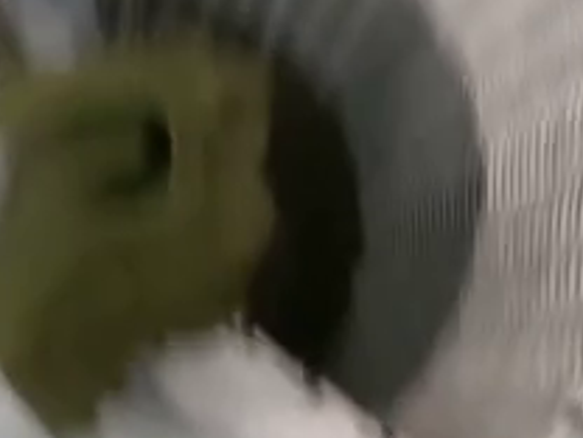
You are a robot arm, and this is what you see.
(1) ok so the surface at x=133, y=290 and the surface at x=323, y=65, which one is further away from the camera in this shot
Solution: surface at x=323, y=65
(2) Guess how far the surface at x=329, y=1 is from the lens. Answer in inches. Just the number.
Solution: 26.2
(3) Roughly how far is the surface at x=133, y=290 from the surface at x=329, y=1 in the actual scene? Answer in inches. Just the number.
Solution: 16.0
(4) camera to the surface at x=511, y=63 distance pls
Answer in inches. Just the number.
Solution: 21.7
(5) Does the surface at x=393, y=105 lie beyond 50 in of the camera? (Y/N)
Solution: N.
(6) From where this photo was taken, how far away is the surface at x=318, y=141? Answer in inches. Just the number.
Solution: 29.6
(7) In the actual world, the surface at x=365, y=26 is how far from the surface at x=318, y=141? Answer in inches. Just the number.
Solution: 4.9
